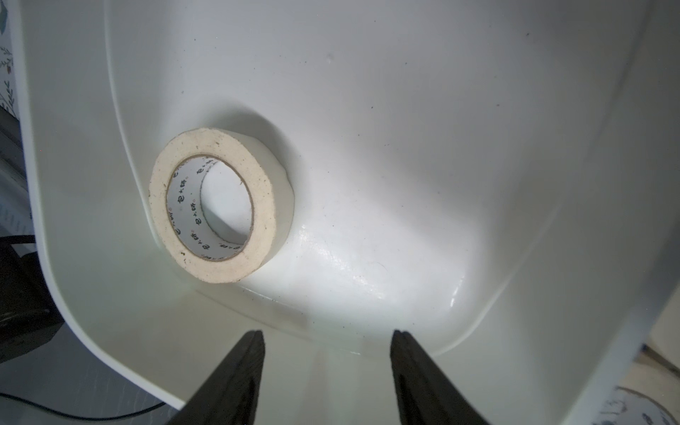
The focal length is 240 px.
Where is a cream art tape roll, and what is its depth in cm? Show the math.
Pixel: (218, 260)
Opposite edges: (172, 139), (265, 261)
Size in the image = sqrt((265 - 172)**2 + (261 - 139)**2) = 153 px
Physical size ~ 10.6 cm
Depth = focal length * physical size / size in the image = 240 * 10.6 / 153 = 16.6 cm
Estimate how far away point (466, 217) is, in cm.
17.3
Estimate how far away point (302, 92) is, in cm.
18.4
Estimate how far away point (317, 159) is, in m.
0.190
